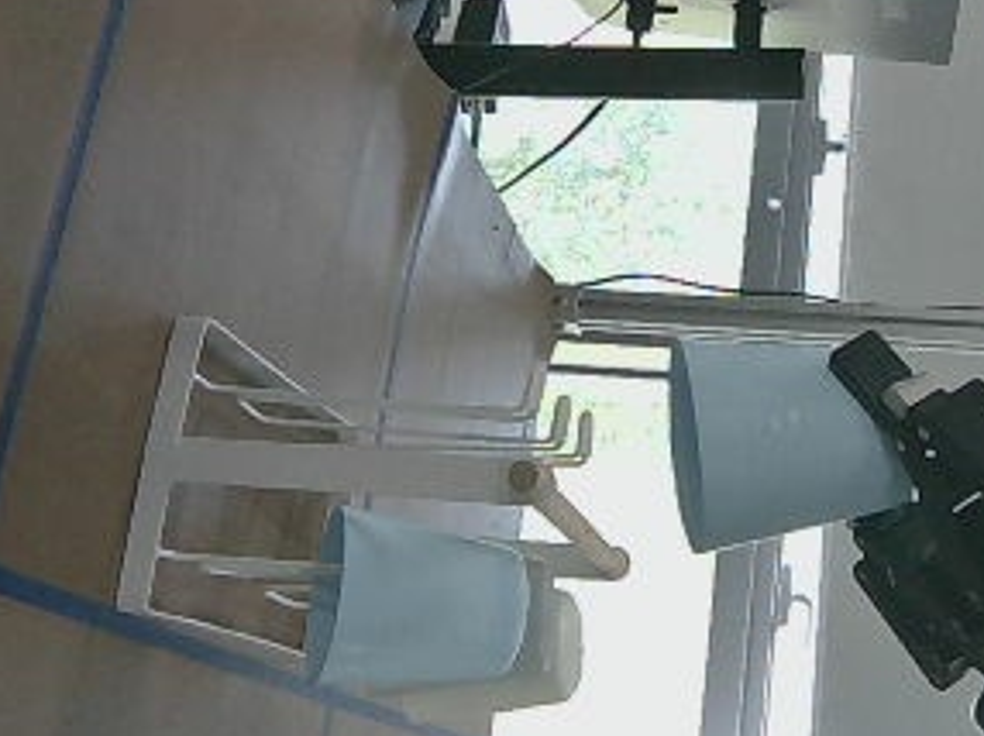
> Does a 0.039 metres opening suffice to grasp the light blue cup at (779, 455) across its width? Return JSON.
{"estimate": false}
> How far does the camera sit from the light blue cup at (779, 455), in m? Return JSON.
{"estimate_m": 0.547}
